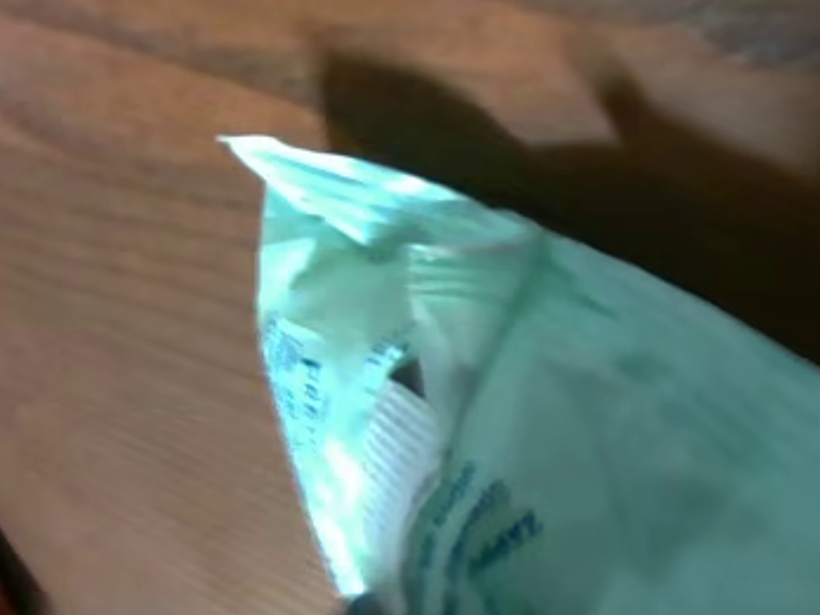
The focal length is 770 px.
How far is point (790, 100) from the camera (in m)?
0.063
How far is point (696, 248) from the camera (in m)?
0.073
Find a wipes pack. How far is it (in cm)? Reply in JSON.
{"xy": [599, 484], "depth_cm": 6.9}
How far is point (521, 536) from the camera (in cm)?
6.9
